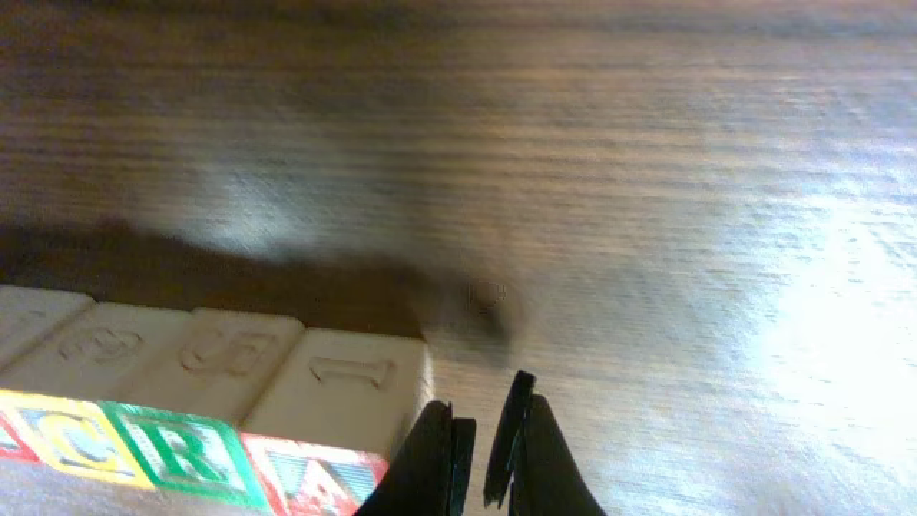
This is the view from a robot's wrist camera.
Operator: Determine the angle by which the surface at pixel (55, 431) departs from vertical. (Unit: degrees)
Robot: About 87°
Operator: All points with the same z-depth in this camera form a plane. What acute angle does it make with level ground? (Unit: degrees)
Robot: About 33°
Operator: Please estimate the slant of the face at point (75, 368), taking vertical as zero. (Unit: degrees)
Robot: About 5°
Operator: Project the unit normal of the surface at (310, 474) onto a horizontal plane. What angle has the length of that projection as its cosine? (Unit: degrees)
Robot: About 88°
